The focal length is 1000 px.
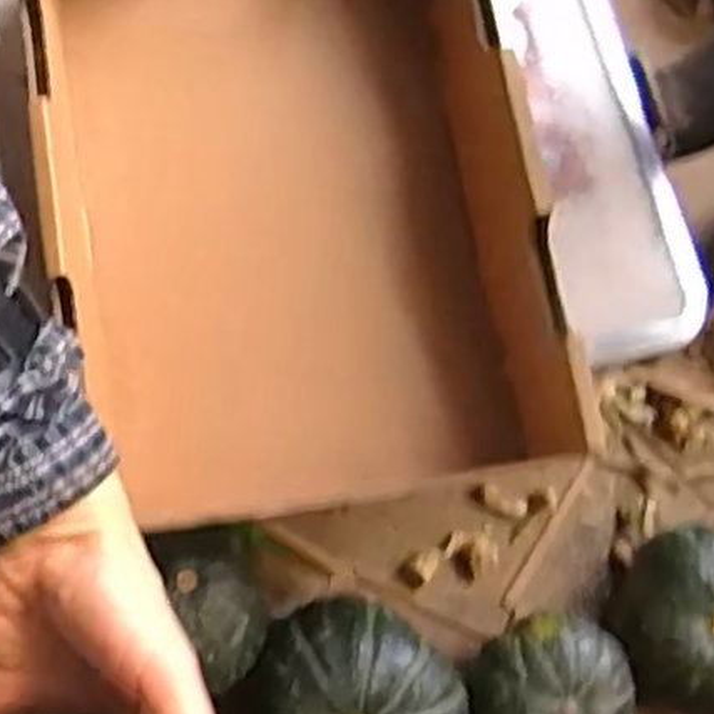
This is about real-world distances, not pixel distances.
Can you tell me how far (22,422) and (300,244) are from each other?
8.47 inches

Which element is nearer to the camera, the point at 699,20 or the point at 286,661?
the point at 286,661

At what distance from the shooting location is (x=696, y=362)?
23.55 inches

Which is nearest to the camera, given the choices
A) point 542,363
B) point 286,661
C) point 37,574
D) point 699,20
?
point 37,574

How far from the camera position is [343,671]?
1.585 ft

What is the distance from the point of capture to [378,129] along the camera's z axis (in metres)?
0.510

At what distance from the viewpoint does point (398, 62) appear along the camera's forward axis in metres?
0.513

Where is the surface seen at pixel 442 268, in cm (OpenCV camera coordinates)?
(4.1, -4.4, 49.9)

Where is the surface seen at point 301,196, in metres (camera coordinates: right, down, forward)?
(-0.029, -0.082, 0.507)

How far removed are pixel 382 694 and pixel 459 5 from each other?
1.086ft

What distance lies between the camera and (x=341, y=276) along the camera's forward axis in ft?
1.644

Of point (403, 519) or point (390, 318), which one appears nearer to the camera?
point (390, 318)

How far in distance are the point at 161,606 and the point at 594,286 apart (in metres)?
0.280

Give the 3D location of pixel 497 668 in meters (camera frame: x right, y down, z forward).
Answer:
(0.069, 0.156, 0.514)

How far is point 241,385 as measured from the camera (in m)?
0.483

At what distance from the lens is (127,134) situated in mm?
497

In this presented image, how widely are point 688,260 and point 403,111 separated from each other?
16.3cm

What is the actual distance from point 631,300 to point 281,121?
19.8 centimetres

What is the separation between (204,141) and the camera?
0.504 m

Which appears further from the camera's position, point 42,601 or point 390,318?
point 390,318

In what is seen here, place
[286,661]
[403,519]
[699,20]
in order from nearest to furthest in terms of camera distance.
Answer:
[286,661] → [403,519] → [699,20]

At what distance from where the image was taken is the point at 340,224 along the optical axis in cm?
50.5

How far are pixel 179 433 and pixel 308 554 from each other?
0.121m
